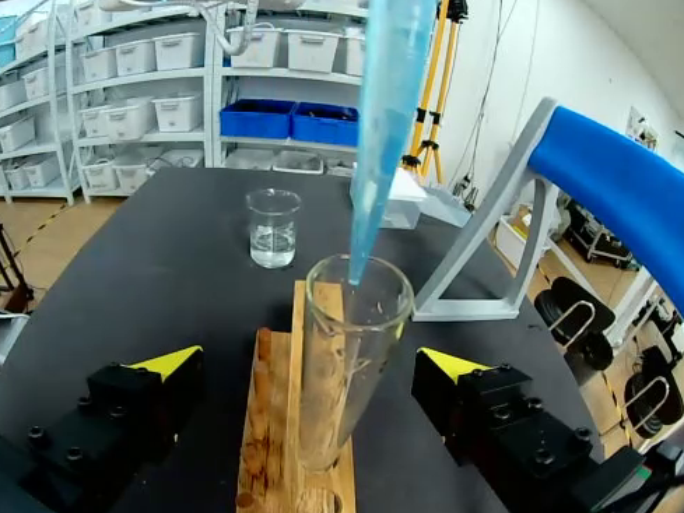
1. How far apart, point to point, are point column 224, row 185 and point column 274, row 176 (inches)? Leave out the unit.
4.4
2. Give the depth of point column 76, row 199 relative to the camera. Measure in inches. Leave out the unit.
66.7
3. Of point column 505, row 186 and point column 224, row 185, which one is farther from the camera?
point column 224, row 185
4. From where the camera is, is point column 274, row 176 the more distant one compared to point column 246, row 389? True or false?
true
